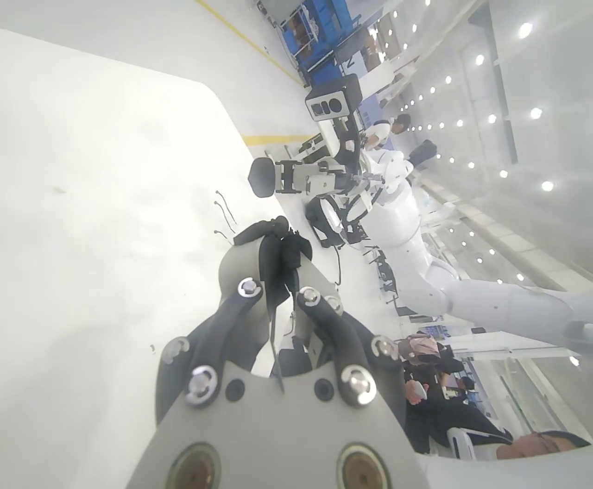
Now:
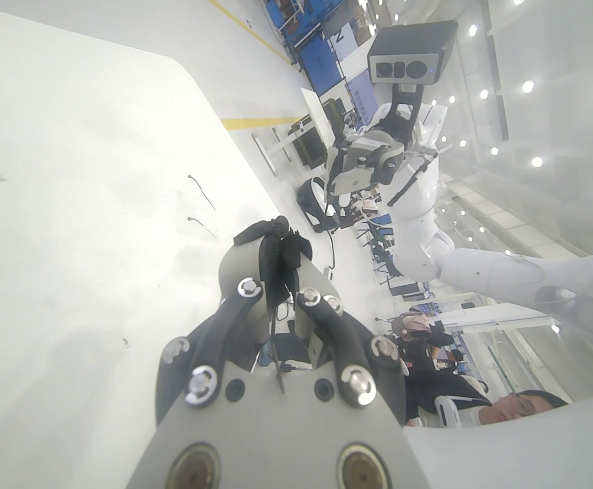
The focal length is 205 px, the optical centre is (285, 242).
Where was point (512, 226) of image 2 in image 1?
[523, 249]
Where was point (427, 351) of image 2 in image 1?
[436, 377]
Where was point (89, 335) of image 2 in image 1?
[122, 341]
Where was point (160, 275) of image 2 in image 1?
[186, 285]
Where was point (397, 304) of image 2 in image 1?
[403, 326]
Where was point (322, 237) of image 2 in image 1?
[328, 253]
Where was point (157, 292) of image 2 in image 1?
[183, 301]
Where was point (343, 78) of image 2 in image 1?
hidden
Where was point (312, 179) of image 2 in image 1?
[321, 195]
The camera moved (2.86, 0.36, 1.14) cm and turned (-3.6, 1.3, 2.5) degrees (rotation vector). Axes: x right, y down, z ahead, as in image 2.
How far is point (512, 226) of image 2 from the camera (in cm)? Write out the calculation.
Same point in image 1: (523, 249)
Lens distortion: small
With the camera's turn undone = (523, 249) rotated by (3.6, -1.3, -2.5) degrees = (512, 226)
Parallax in x = 512 − 512 = 0 px, too small to triangulate
Depth by eye ≈ 428.6 cm
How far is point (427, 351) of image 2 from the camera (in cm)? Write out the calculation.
Same point in image 1: (436, 377)
Lens distortion: small
With the camera's turn undone = (436, 377) rotated by (3.6, -1.3, -2.5) degrees = (429, 351)
Parallax in x = 429 − 427 = 2 px, too small to triangulate
Depth by eye ≈ 303.8 cm
